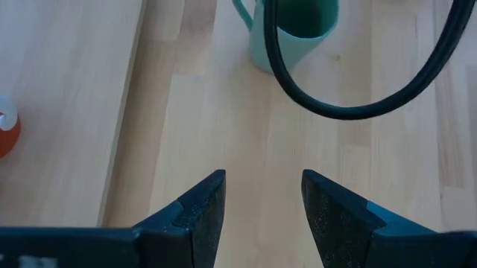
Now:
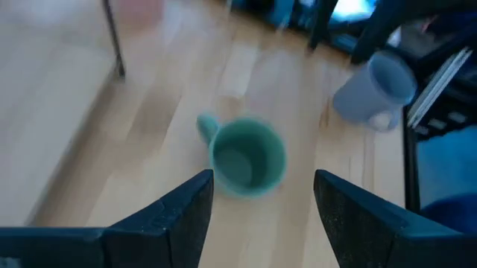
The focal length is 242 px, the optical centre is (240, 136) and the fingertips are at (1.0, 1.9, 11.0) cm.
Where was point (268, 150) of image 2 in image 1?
[322, 6]
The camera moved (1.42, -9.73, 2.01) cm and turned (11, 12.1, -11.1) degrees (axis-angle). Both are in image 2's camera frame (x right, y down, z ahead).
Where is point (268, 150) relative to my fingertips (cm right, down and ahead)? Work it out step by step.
Same point in image 1: (322, 6)
Lens distortion: small
Corrected for the turn = (322, 6) rotated by (-11, -12.1, 11.1) degrees = (281, 77)
Parallax in y = 77 − 150 = -73 px
Pixels from centre = 77 − 136 = -59 px
Depth = (focal length × move down − pixels from centre × move ahead) / parallax = (242 × (-9.73) − (-59) × 2.01) / (-73) = (-2354.66 − (-118.59)) / (-73) = -2236.07 / (-73) = 30.6 cm
Right of the camera = (x − centre x) × depth / focal length = (268 − 240) × 30.6 / 242 = 3.5 cm
Down from the camera = (y − centre y) × depth / focal length = (150 − 136) × 30.6 / 242 = 1.8 cm
From the fingertips = (right, down, depth) − fingertips = (3.5, 1.8, 30.6) − (1.0, 1.9, 11.0) = (2.5, -0.1, 19.6) cm
Would closing now pinch that exact spot? no
